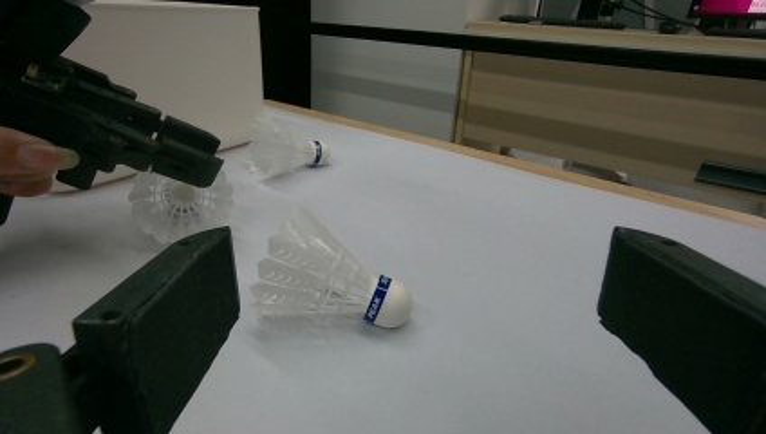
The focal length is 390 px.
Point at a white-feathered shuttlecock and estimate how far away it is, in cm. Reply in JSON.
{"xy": [282, 150], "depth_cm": 39.9}
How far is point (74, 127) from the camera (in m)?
0.205
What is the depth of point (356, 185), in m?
0.381
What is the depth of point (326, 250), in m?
0.204
